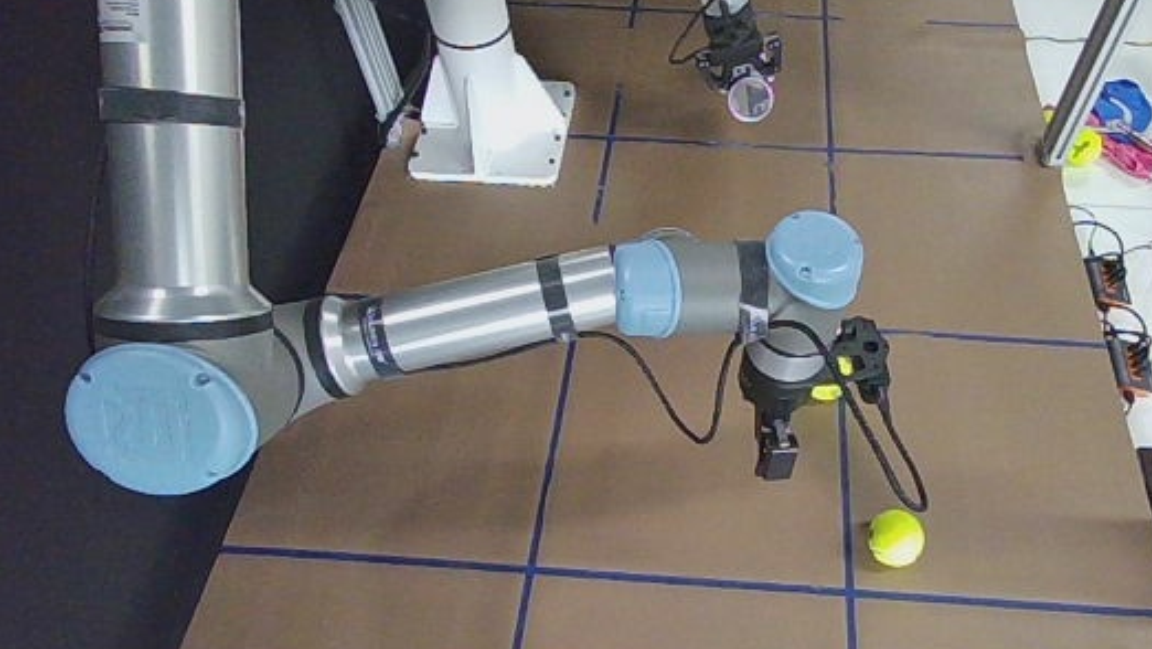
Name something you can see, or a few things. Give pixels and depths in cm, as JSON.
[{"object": "blue and pink cloth", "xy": [1126, 102], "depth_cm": 167.6}]
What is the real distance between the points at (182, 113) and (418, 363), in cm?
27.9
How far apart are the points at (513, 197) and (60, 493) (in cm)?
76.2
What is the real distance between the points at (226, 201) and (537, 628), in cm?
61.2
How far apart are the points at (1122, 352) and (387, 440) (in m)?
1.124
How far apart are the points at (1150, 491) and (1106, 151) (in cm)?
76.8
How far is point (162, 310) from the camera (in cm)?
56.2
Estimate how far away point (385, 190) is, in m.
1.398
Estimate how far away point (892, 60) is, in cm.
161.7
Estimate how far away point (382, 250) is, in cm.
132.0
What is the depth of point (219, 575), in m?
1.016
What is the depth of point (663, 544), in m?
1.041
